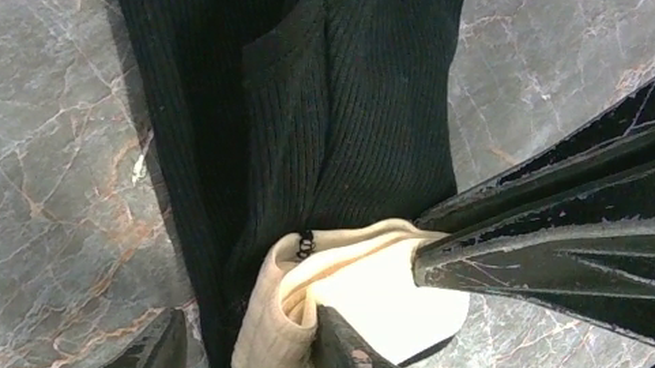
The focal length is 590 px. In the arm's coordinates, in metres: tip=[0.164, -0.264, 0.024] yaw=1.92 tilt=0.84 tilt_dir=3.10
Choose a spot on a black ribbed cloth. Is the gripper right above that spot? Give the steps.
Black ribbed cloth: pixel (292, 14)
Where the gripper would land: (247, 321)
Offset right in the picture ≈ 0.009 m
Offset up in the picture ≈ 0.073 m
Picture right, in the arm's axes = (cos(yaw), sin(yaw)) = (cos(1.92), sin(1.92)) = (-0.342, 0.940)
Picture up, in the arm's axes = (-sin(yaw), cos(yaw)) = (-0.940, -0.342)
Move = offset right × picture right + offset up × picture up = 0.009 × (-0.342, 0.940) + 0.073 × (-0.940, -0.342) = (-0.072, -0.017) m
Goal = tip + move = (0.164, -0.264) + (-0.072, -0.017) = (0.092, -0.281) m
Distance to move = √((-0.072)² + (-0.017)²) = 0.074 m
Lined up (within 0.02 m)? 0.074 ≥ 0.02, so no
